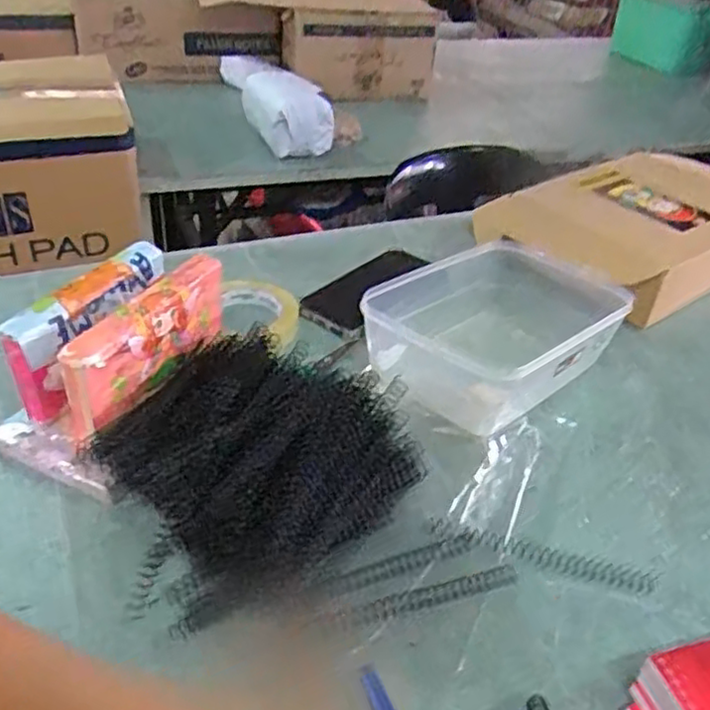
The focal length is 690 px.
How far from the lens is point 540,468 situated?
1.834 ft

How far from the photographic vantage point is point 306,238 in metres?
0.854

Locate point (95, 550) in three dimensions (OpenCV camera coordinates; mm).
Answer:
(-173, 131, 465)

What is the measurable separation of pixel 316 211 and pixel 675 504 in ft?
3.580

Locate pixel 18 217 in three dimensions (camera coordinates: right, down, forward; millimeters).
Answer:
(-518, -211, 1070)

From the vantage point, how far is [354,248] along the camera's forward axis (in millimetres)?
826

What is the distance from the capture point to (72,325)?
19.98 inches

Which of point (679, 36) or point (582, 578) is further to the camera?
point (679, 36)

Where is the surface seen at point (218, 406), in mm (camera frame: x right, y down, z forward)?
(-102, 38, 520)

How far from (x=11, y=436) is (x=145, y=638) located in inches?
7.96

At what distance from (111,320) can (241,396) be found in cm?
10.8

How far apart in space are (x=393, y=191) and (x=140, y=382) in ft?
3.087

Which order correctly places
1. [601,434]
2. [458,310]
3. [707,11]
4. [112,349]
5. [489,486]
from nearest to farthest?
1. [112,349]
2. [489,486]
3. [601,434]
4. [458,310]
5. [707,11]

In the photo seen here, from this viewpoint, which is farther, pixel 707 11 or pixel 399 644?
pixel 707 11

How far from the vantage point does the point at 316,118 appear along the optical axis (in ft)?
4.496

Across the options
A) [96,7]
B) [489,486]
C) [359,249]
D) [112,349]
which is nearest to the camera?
[112,349]

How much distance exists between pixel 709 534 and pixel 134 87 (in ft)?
5.393

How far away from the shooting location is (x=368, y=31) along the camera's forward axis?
1612 millimetres

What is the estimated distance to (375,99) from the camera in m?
1.753

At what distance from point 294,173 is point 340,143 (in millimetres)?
122

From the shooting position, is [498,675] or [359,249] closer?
[498,675]

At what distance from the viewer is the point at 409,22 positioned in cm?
172.5

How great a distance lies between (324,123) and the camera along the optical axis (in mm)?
1381
